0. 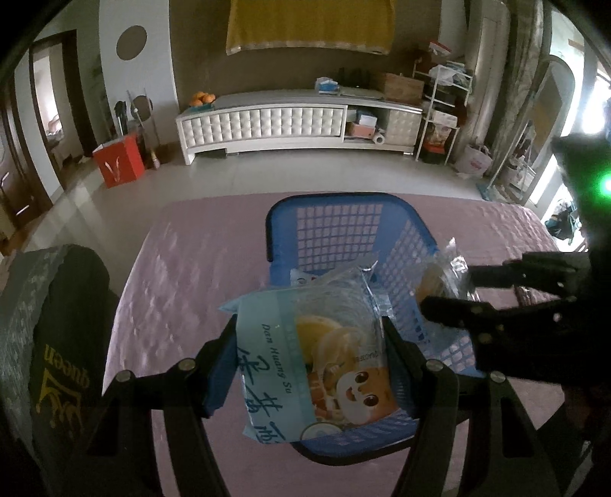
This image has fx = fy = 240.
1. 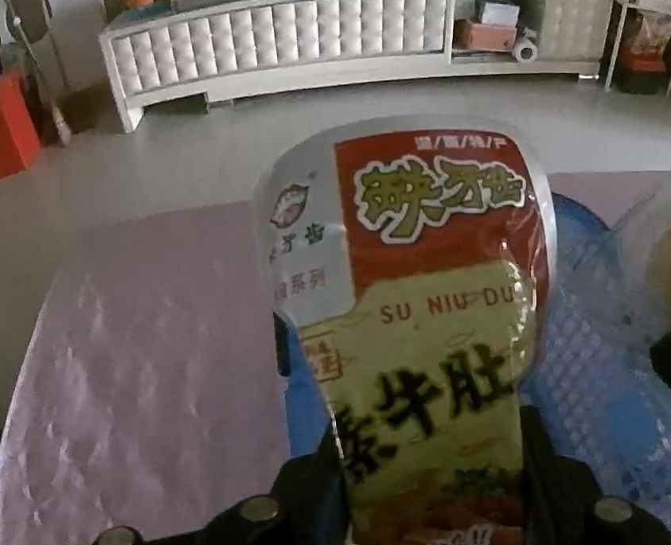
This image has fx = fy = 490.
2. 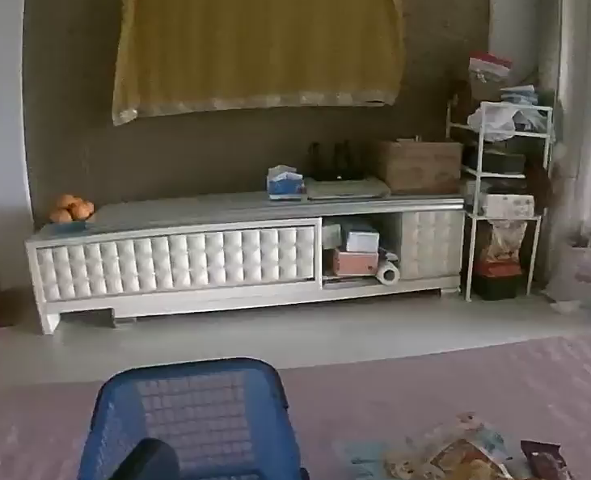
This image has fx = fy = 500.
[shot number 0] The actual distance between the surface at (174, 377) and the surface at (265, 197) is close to 429 millimeters.
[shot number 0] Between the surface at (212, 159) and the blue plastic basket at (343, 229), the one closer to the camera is the blue plastic basket at (343, 229).
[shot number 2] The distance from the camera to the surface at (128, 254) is 1709 millimeters.
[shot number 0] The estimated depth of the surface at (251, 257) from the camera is 361 millimeters.
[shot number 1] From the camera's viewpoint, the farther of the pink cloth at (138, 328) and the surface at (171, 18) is the surface at (171, 18).
